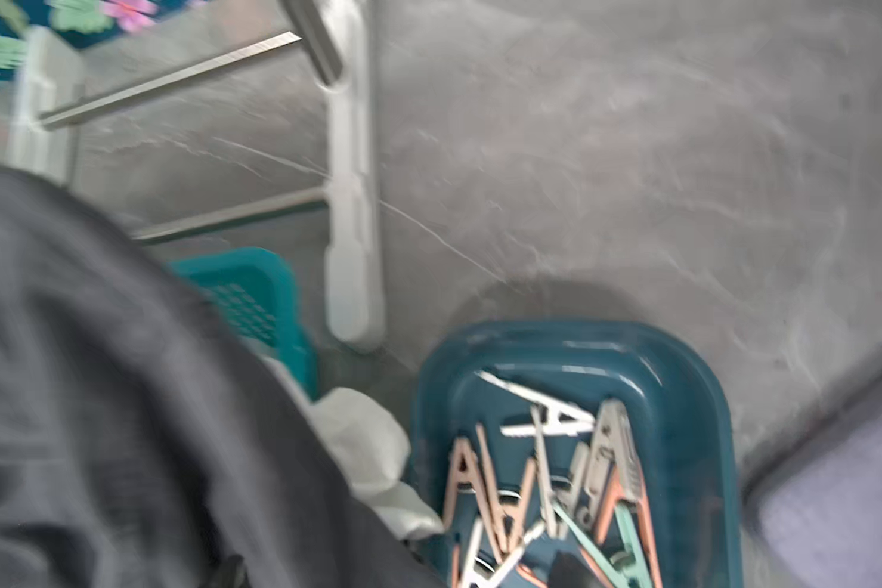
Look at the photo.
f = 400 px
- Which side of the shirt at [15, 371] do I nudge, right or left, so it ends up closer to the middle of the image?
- left
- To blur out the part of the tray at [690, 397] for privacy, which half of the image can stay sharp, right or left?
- left
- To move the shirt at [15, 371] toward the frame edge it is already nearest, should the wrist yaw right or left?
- right
